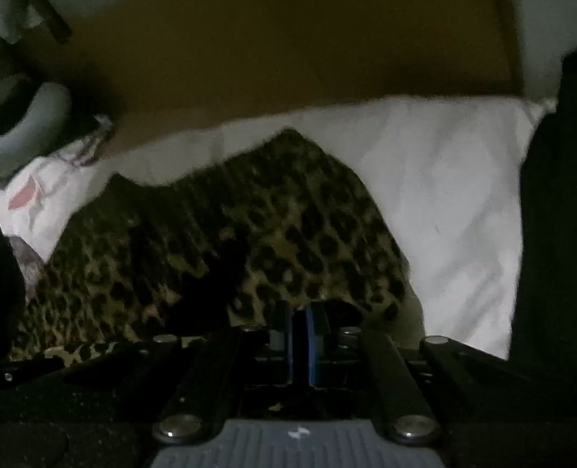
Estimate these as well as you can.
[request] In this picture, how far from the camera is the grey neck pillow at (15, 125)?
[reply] Roughly 69 centimeters.
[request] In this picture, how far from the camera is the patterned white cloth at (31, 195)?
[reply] Roughly 64 centimeters.
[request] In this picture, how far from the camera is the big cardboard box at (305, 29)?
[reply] Roughly 40 centimeters.
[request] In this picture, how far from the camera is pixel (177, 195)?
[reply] Roughly 42 centimeters.
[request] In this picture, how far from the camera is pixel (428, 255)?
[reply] Roughly 29 centimeters.
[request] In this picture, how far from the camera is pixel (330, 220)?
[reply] Roughly 31 centimeters.
